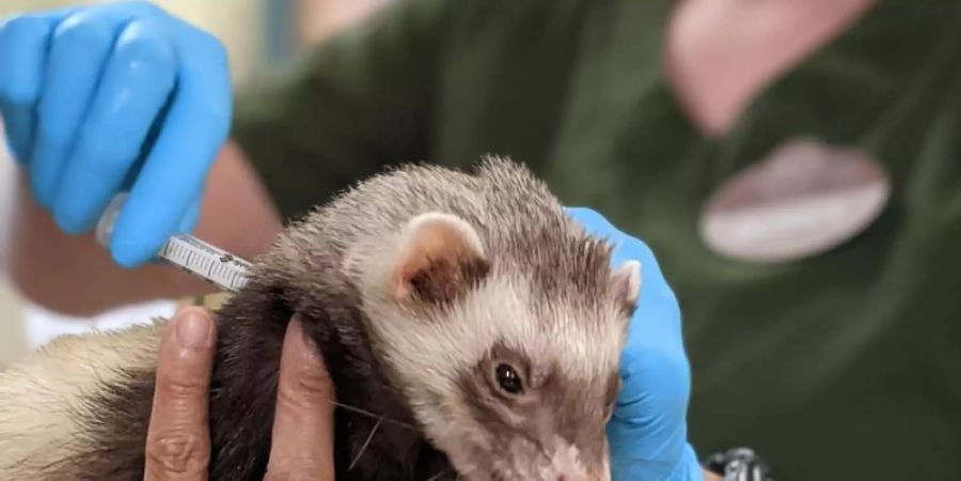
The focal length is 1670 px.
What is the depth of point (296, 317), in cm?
45.7
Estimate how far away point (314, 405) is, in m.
0.446
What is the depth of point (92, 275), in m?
0.647
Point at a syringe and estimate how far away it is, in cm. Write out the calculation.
Position in the image: (186, 252)
Endpoints: (100, 216), (246, 279)
Size in pixels = √((246 − 100)² + (279 − 216)²) = 159 px
Real size ≈ 4.7 cm
Depth = focal length × real size ÷ size in pixels = 1670 × 4.7 ÷ 159 = 49.4 cm
